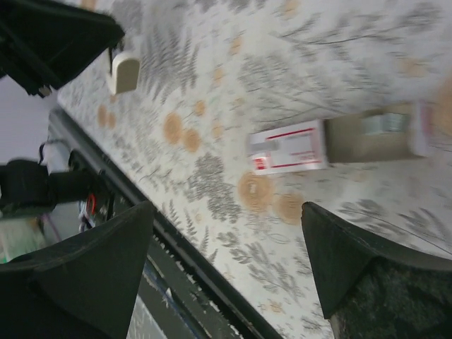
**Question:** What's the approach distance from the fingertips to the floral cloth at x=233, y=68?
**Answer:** 17.3 cm

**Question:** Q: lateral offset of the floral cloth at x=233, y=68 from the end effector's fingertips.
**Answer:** right: 0.5 cm

